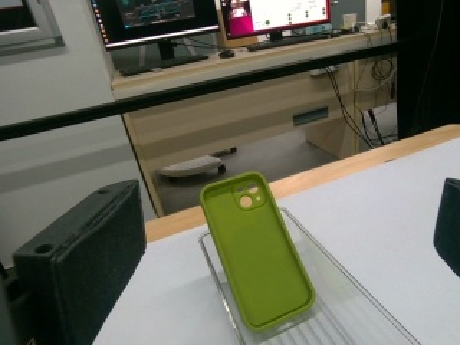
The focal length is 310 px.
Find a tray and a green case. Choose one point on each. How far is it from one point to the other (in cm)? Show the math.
Tray: pixel (347, 319), depth: about 29.4 cm
Green case: pixel (272, 288), depth: about 30.7 cm
Offset in the image plane: about 7.5 cm
Depth offset = 30.7 - 29.4 = 1.3 cm
Straight-line distance = sqrt(offset in the image plane^2 + depth offset^2) = sqrt(7.5^2 + 1.3^2) = 7.6 cm
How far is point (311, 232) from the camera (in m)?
0.419
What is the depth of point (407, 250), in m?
0.361
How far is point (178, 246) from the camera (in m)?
0.434
